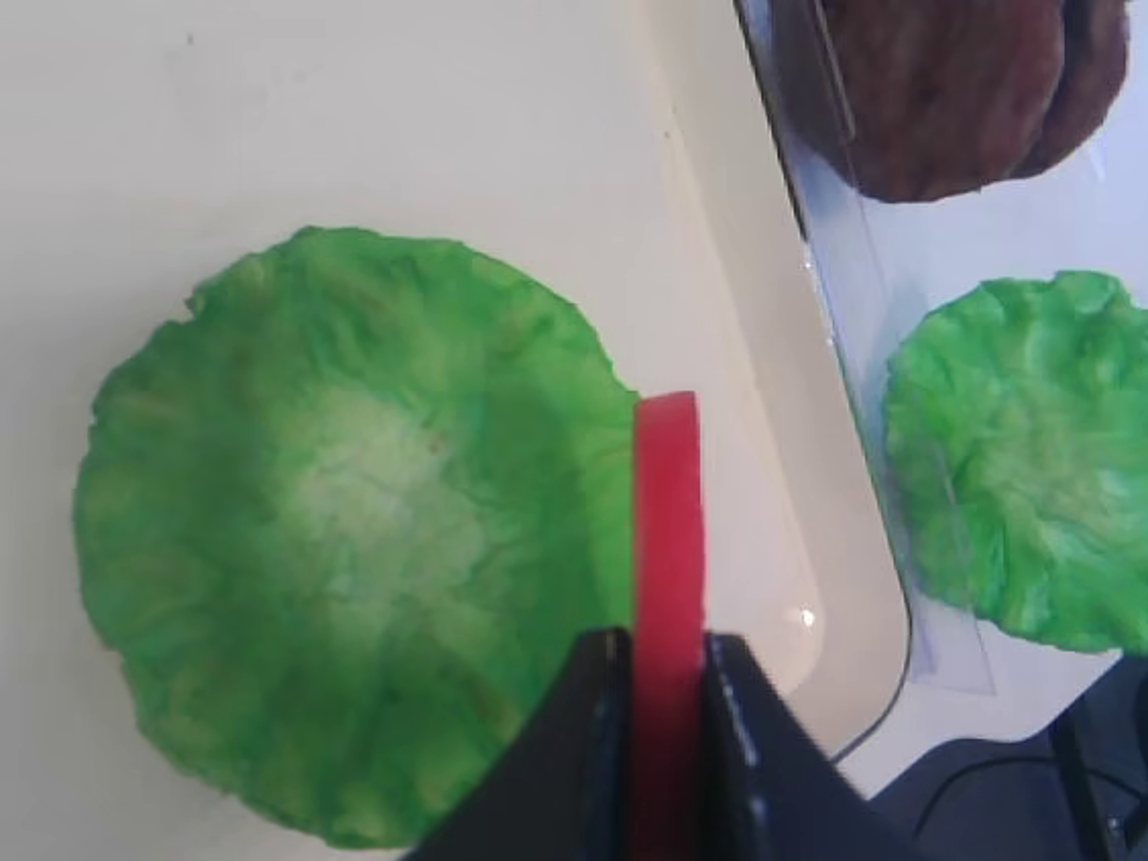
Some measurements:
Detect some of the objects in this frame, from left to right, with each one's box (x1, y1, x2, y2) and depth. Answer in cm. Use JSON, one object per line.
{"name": "green lettuce leaf", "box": [73, 230, 635, 847], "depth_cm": 19.1}
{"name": "brown meat patty", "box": [824, 0, 1065, 202], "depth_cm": 24.4}
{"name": "brown meat patty", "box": [1014, 0, 1130, 177], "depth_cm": 23.4}

